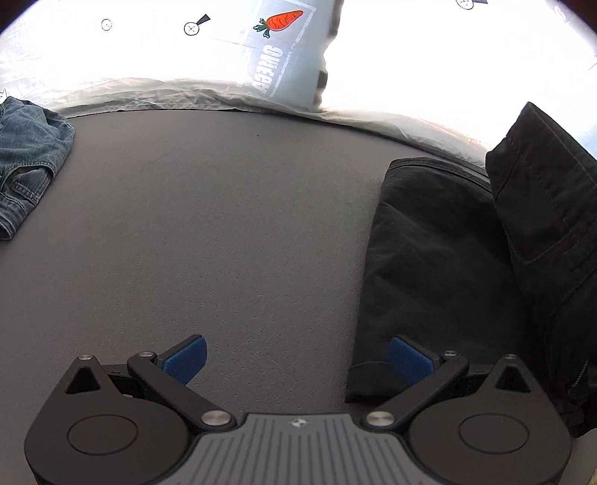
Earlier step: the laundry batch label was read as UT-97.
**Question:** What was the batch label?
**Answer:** The batch label was UT-97.

**Question:** How far away from the viewer does point (518, 302) sit? Tell me briefly.
**Answer:** Close to 8.6 inches.

**Question:** How far away does point (313, 236) sit from the point where this was shot? Tell me briefly.
**Answer:** I'd estimate 9.9 inches.

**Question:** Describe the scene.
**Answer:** A two-fingered gripper with blue pads reaches over a plain grey surface. Dark fabric items lie on the right and a piece of blue denim is at the left edge. Along the top is a bright, shiny plastic-like sheet with small printed pictures, including a carrot.

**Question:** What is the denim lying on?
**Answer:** The denim is lying on the grey surface.

**Question:** What distance is point (244, 160) from the camera at? Tell me briefly.
**Answer:** That's 12.1 inches.

**Question:** Which would the camera see as farther away: point (439, 84) or the point at (224, 224)? Tell me briefly.
**Answer:** Point (439, 84), I'd say.

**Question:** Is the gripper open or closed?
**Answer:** The gripper is open.

